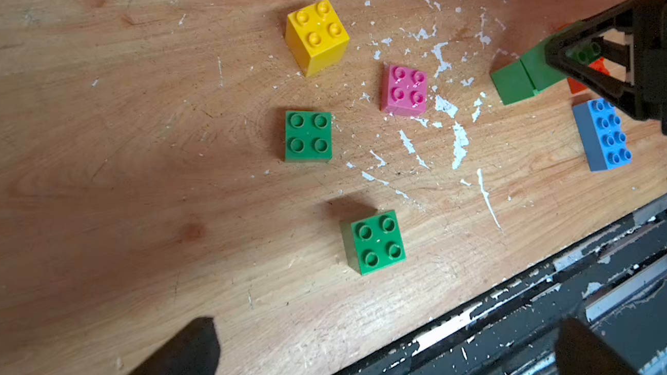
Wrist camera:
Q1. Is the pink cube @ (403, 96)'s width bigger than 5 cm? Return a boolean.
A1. false

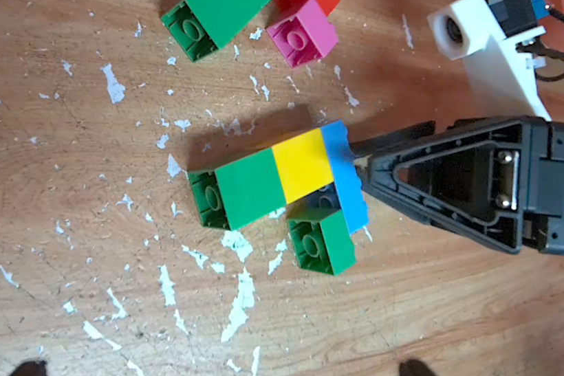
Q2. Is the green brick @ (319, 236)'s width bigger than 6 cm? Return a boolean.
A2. false

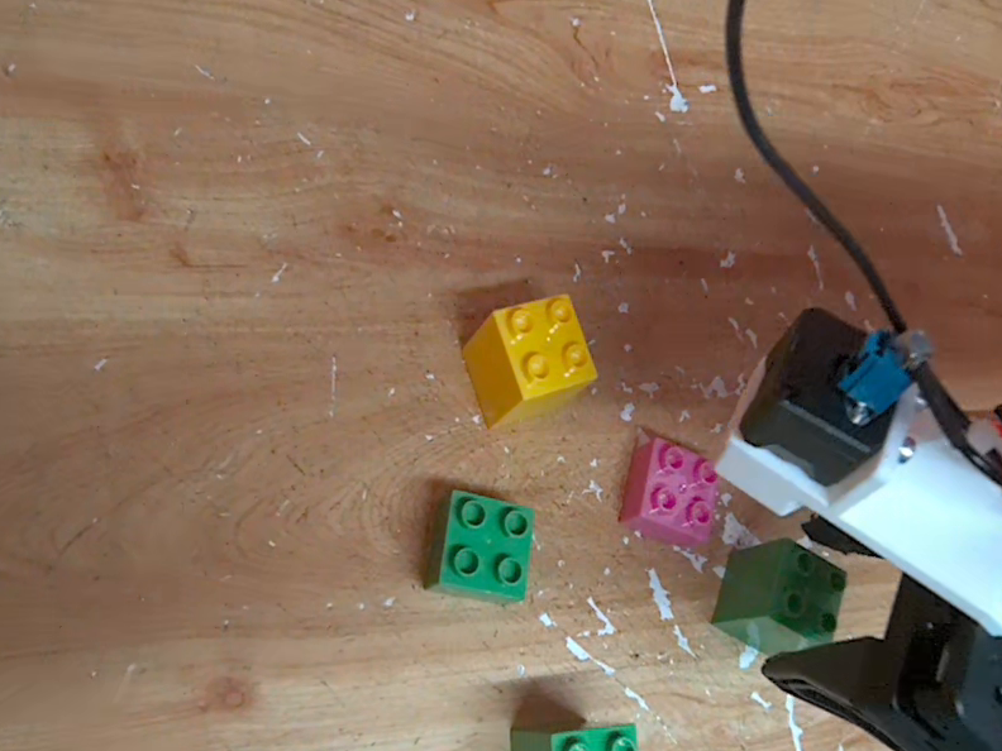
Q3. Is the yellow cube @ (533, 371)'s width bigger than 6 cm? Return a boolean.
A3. false

